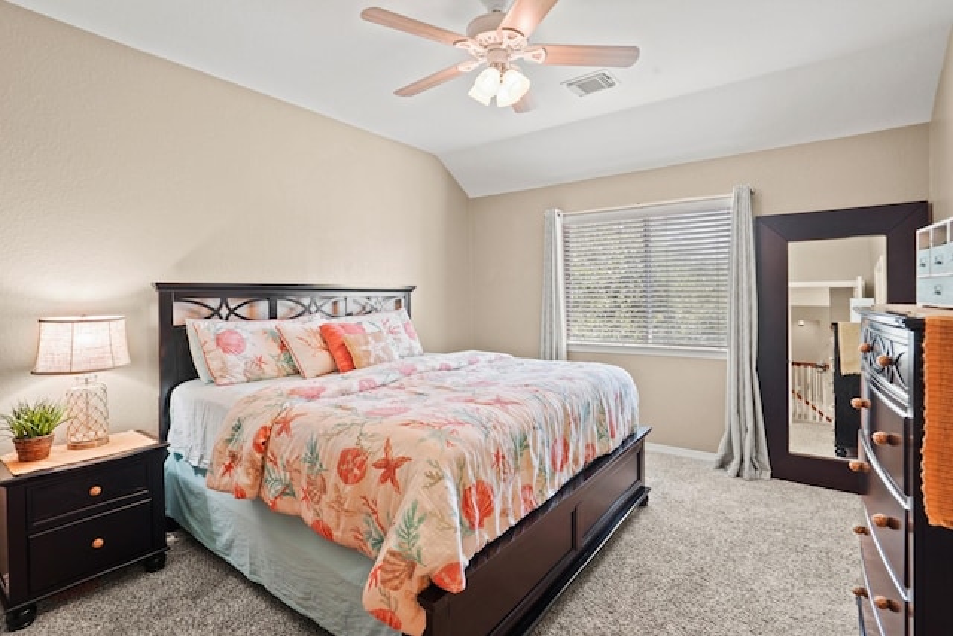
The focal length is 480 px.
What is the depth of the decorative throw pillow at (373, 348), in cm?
314.8
